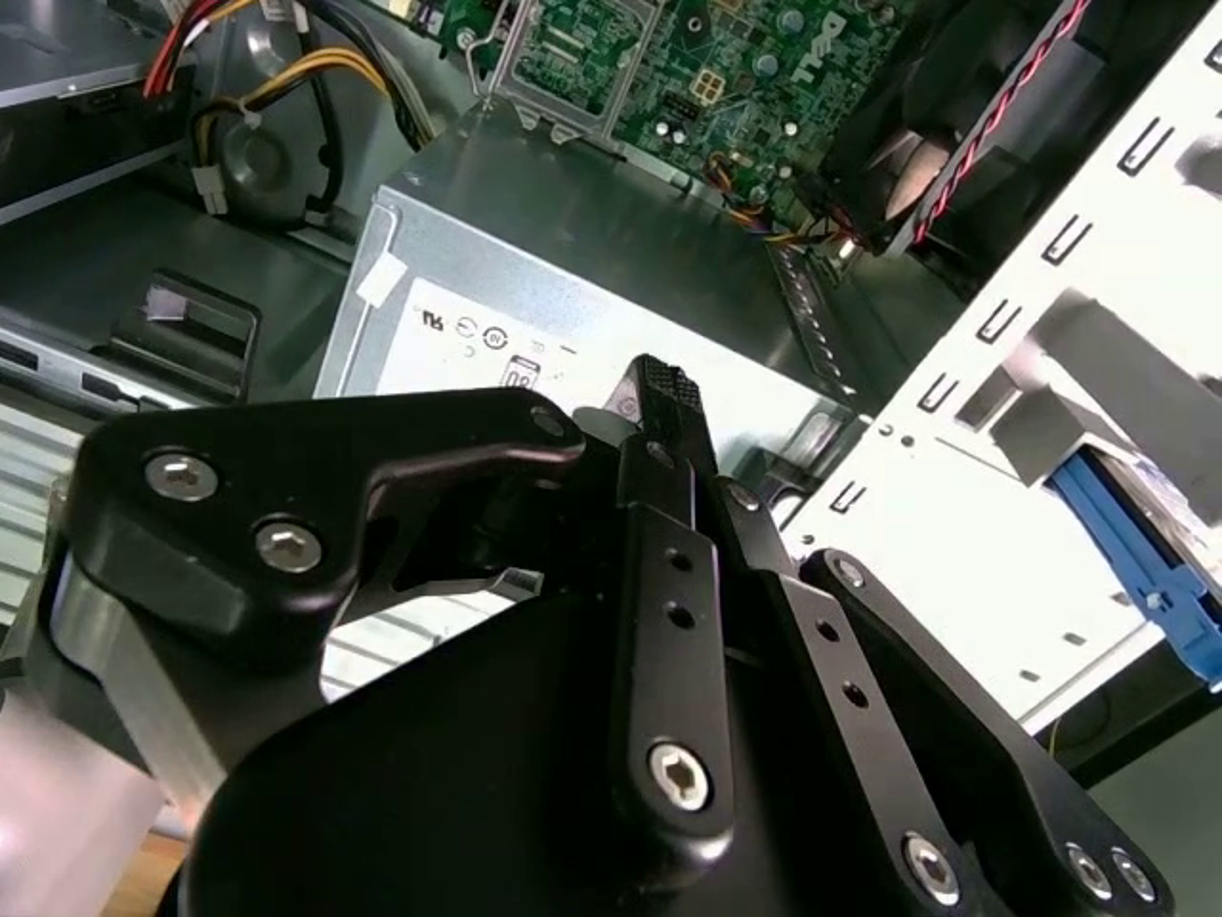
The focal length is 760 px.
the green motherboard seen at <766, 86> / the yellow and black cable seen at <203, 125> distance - 0.23 m
